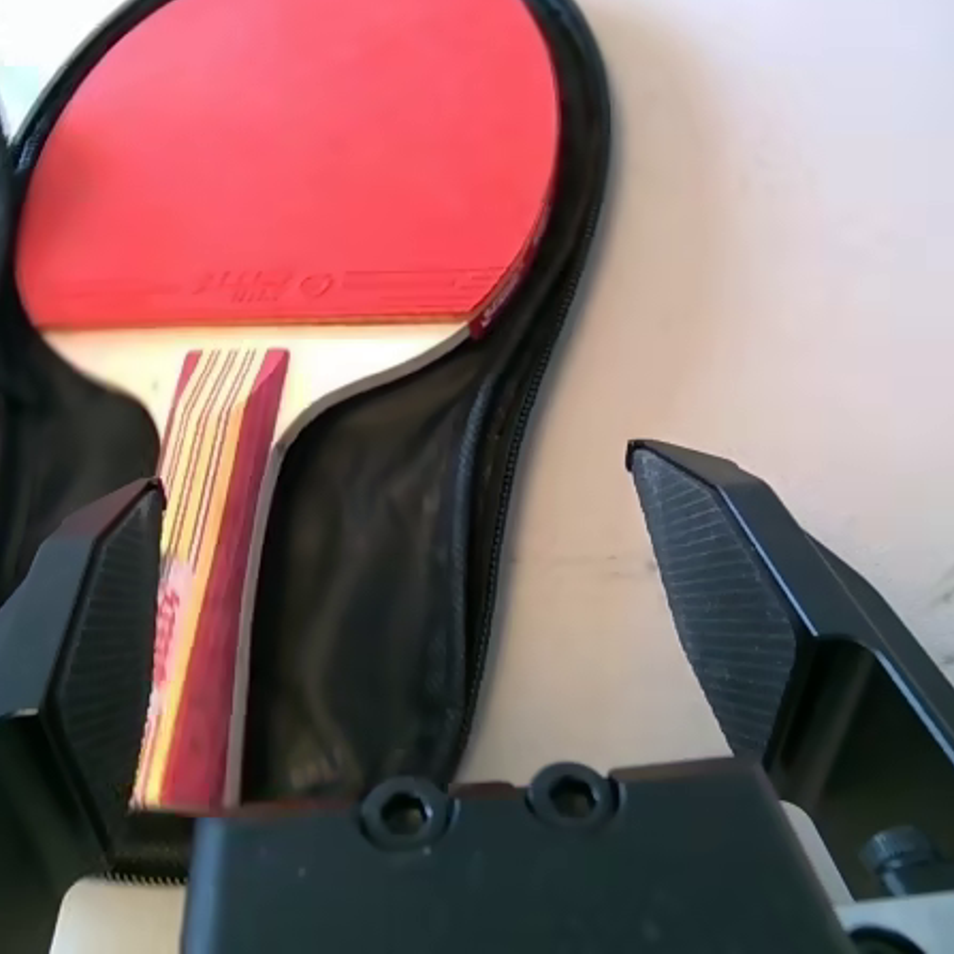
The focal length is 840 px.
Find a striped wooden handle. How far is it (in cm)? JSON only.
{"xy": [227, 400], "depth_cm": 19.1}
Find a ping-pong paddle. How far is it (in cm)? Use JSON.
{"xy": [289, 197], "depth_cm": 21.6}
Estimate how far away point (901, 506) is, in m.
0.172
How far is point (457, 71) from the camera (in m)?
0.219
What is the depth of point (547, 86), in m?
0.211
